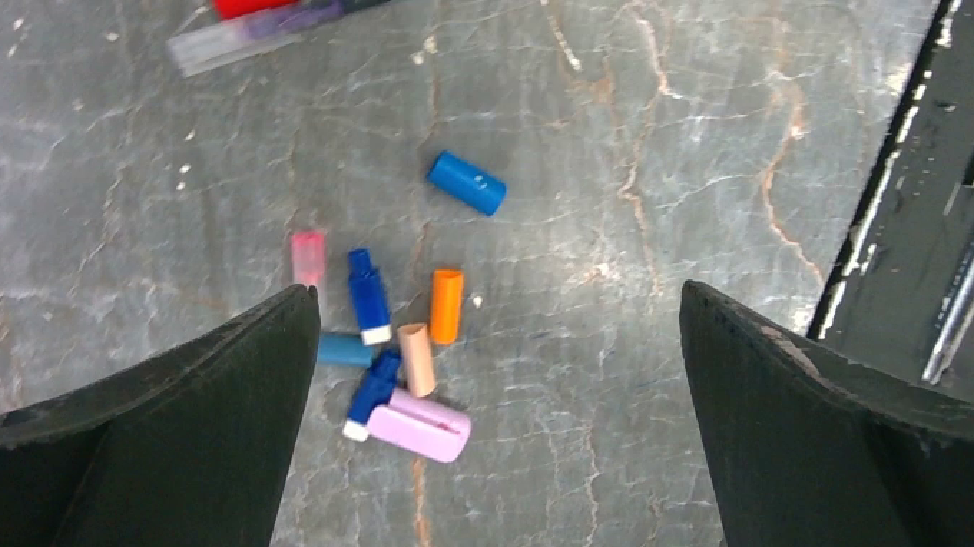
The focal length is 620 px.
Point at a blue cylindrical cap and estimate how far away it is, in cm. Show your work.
Location: (467, 182)
Opposite edges: (434, 163), (502, 203)
Size in pixels = √((502 - 434)² + (203 - 163)²) = 79 px
True size ≈ 3.2 cm
Distance = focal length × true size / size in pixels = 620 × 3.2 / 79 = 25.1 cm
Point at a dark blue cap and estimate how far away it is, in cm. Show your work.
Location: (380, 381)
Opposite edges: (360, 423), (393, 352)
Size in pixels = √((393 - 360)² + (423 - 352)²) = 78 px
True size ≈ 3.4 cm
Distance = focal length × true size / size in pixels = 620 × 3.4 / 78 = 27.0 cm
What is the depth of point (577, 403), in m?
0.29
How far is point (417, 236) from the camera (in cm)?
26.5
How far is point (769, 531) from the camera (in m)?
0.10
